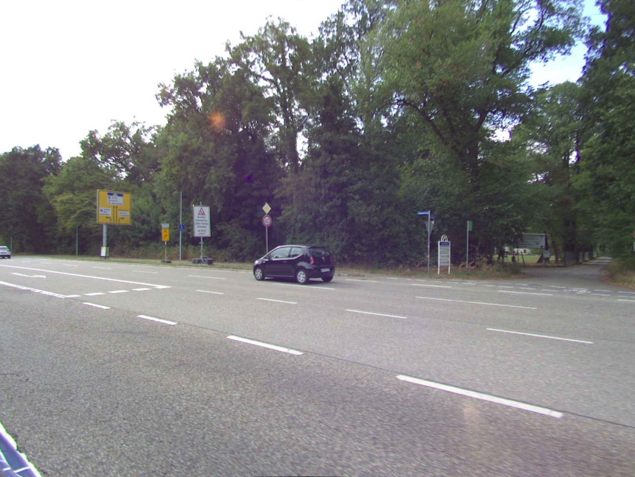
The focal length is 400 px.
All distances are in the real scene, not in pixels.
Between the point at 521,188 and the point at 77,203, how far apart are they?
160ft

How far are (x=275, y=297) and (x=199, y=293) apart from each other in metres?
2.73

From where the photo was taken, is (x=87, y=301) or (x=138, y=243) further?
(x=138, y=243)

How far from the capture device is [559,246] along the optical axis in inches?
2441

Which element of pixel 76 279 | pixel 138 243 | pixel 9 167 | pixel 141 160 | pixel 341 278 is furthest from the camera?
pixel 9 167

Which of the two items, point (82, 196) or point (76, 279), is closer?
point (76, 279)

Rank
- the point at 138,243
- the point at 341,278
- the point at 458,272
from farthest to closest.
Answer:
1. the point at 138,243
2. the point at 458,272
3. the point at 341,278

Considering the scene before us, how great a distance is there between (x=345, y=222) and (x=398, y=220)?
3.09 m

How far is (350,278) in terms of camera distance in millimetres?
14189

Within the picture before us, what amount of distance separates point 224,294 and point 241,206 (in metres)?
23.0

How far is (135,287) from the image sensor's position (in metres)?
13.9

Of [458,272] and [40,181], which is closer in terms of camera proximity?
[458,272]

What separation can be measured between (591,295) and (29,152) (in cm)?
7942

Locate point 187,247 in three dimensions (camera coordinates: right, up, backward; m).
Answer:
(-13.30, -0.88, -40.17)

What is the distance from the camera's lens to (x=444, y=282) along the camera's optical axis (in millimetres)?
16653

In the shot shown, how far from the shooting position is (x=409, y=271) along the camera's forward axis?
2130cm

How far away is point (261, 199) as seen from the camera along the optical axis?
120 feet

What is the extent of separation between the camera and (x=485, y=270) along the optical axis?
22613 millimetres

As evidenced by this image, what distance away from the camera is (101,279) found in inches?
685

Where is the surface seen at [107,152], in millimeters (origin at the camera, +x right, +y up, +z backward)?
(-28946, 11475, -53529)

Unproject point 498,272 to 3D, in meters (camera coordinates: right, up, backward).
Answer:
(9.89, -1.82, -22.00)

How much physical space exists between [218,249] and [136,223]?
12.6 m

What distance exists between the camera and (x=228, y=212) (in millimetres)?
33131
